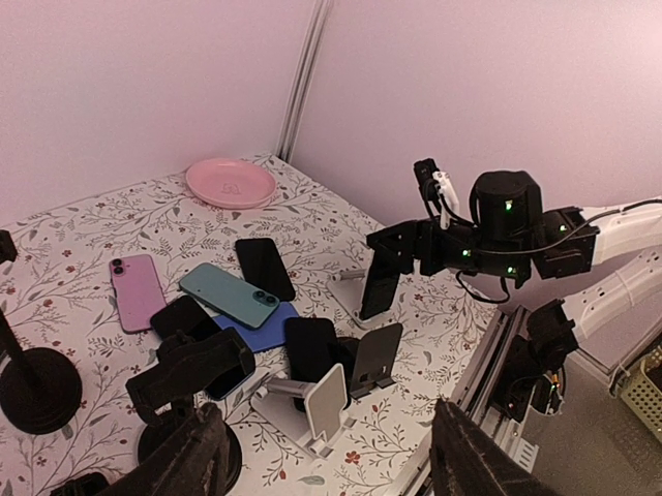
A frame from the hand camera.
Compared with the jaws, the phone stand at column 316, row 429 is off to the left.
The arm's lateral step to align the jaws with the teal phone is 13.4 cm left.
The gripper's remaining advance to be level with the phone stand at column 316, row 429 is 15.0 cm.
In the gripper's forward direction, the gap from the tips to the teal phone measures 34.5 cm.
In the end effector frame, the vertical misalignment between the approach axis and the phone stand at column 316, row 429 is 22.4 cm down.
